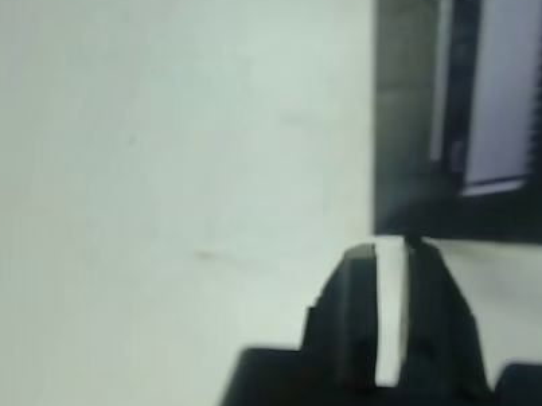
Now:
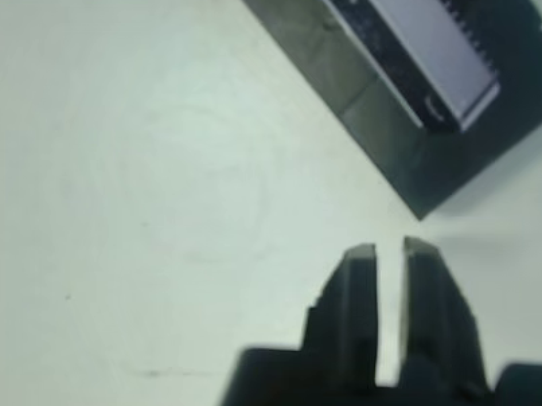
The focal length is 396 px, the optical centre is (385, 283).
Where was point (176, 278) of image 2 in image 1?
[265, 143]
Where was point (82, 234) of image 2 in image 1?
[168, 66]
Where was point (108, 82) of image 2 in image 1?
out of view
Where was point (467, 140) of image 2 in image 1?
moved
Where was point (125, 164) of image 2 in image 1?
out of view
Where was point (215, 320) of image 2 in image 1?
[297, 204]
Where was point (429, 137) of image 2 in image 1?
moved
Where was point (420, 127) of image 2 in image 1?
moved
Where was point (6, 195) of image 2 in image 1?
[91, 3]
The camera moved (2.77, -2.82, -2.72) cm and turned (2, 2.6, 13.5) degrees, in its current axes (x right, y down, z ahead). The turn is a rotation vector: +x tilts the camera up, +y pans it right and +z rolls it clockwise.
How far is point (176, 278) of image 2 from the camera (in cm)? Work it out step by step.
Match in image 1: (265, 143)
Lens distortion: small
Without the rotation = (265, 143) rotated by (-2, -2.6, -13.5) degrees = (218, 190)
Shift in y = 190 - 278 = -88 px
Pixels from centre = 190 - 283 = -93 px
Depth = (focal length × move down - pixels from centre × move ahead) / shift = (396 × (-2.82) - (-93) × (-2.72)) / (-88) = (-1116.72 - 252.96) / (-88) = -1369.68 / (-88) = 15.6 cm
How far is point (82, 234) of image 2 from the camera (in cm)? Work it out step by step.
Match in image 1: (168, 66)
Lens distortion: small
Without the rotation = (168, 66) rotated by (-2, -2.6, -13.5) degrees = (104, 137)
Shift in y = 137 - 234 = -97 px
Pixels from centre = 137 - 283 = -146 px
Depth = (focal length × move down - pixels from centre × move ahead) / shift = (396 × (-2.82) - (-146) × (-2.72)) / (-97) = (-1116.72 - 397.12) / (-97) = -1513.84 / (-97) = 15.6 cm
